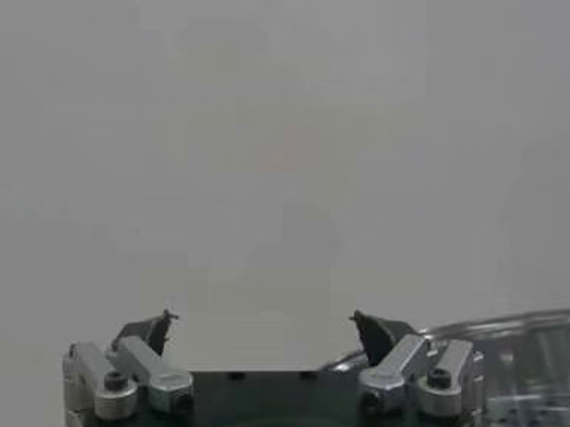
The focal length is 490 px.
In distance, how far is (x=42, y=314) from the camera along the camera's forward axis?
46.1cm

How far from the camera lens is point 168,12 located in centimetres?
45.2

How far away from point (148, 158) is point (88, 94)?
0.082 meters

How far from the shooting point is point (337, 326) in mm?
517

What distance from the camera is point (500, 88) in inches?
20.29

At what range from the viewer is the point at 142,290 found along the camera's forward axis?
0.478 meters

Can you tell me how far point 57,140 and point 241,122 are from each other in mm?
177

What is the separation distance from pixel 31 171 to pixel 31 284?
0.110 m

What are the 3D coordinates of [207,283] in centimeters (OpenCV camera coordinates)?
(-7.9, 7.0, 48.7)

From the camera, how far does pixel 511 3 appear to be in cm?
50.8

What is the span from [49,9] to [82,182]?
0.534 ft

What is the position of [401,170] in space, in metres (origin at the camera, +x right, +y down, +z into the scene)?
(0.115, -0.044, 0.507)

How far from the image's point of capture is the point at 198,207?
47.7 centimetres

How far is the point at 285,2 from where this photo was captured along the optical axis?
18.47 inches

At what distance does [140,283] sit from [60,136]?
0.162 m

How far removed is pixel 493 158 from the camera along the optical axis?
0.523 m

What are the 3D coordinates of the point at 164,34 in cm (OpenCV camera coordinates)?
(-11.5, -16.9, 45.3)

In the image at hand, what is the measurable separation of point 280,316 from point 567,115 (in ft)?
1.187
